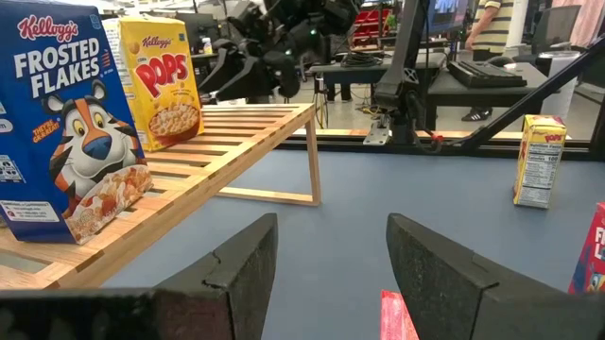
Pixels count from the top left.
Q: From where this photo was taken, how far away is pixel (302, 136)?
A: approximately 822 millimetres
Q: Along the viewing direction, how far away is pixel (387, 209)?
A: approximately 482 millimetres
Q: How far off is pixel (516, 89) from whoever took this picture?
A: approximately 895 millimetres
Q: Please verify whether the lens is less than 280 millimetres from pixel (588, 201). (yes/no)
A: no
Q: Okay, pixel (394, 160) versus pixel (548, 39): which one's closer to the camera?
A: pixel (394, 160)
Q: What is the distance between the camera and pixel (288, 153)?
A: approximately 749 millimetres
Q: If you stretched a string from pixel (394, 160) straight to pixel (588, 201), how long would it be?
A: approximately 315 millimetres
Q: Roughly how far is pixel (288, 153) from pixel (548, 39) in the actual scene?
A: approximately 4878 millimetres
